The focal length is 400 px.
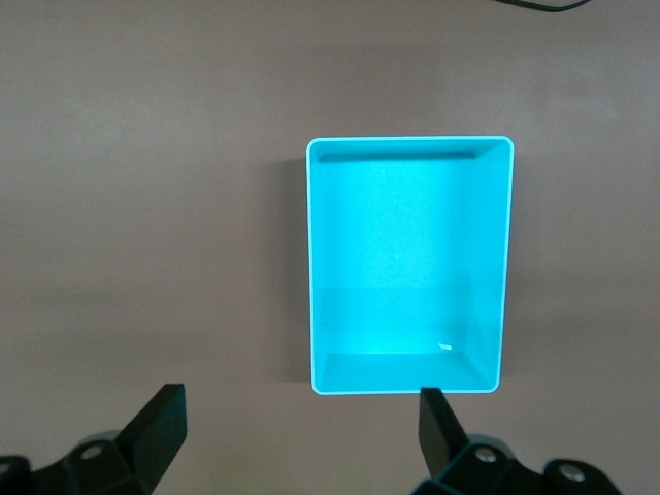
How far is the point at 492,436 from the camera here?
0.61 meters

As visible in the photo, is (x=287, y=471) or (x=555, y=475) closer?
(x=555, y=475)

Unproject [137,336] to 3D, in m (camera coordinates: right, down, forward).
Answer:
(-0.294, 0.132, 0.597)

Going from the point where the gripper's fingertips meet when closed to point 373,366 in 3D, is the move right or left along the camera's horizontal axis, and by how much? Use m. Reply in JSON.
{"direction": "right", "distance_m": 0.068}

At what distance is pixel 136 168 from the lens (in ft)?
1.83

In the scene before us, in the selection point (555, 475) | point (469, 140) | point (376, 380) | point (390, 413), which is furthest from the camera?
point (390, 413)

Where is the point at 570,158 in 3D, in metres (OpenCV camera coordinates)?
(0.330, -0.126, 0.549)

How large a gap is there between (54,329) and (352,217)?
479 mm

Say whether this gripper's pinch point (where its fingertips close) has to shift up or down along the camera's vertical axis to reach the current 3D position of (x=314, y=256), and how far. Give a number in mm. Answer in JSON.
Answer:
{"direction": "up", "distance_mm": 51}

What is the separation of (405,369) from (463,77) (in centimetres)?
40.5

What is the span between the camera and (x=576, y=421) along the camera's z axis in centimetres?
60.8

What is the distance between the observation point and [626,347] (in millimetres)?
589

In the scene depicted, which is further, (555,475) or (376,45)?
(376,45)

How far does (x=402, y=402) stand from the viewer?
1.992 feet

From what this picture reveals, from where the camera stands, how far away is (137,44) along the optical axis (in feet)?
1.75

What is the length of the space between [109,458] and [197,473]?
2.060 ft

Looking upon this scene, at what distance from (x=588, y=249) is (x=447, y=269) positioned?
0.672 feet

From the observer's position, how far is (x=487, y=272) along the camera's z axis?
20.39 inches

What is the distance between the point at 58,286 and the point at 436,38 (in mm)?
643

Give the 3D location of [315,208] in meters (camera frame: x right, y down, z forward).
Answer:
(-0.024, -0.055, 0.549)

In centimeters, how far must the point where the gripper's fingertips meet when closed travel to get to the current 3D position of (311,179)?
34.3

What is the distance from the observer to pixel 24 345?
60.1 cm

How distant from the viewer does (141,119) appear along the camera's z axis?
549mm

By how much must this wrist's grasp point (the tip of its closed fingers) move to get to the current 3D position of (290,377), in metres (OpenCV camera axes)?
(-0.054, 0.135, 0.440)

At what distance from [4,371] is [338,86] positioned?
0.66 metres

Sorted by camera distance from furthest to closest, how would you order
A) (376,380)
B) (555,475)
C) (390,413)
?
(390,413), (376,380), (555,475)

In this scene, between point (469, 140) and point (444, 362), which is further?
point (444, 362)
